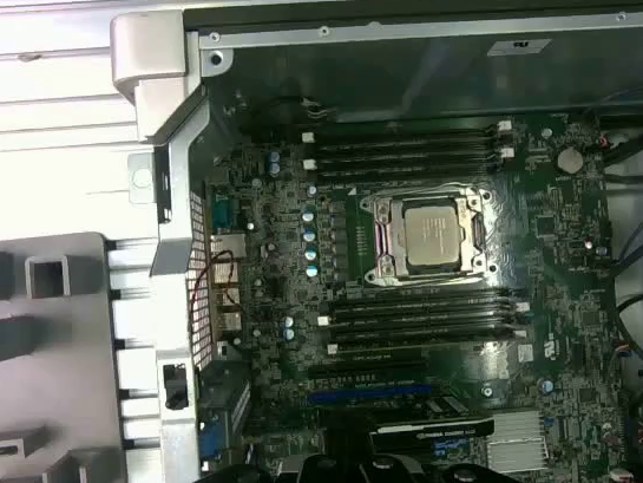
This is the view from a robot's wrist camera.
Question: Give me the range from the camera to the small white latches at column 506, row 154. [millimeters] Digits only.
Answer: 349

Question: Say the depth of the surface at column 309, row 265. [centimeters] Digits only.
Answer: 35.4

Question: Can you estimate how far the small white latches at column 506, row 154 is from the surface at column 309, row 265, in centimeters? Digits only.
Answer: 16.8

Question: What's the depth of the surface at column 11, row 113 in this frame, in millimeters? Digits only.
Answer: 375

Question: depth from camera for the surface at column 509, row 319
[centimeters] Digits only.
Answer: 35.3

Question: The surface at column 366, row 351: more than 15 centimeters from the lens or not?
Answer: Yes

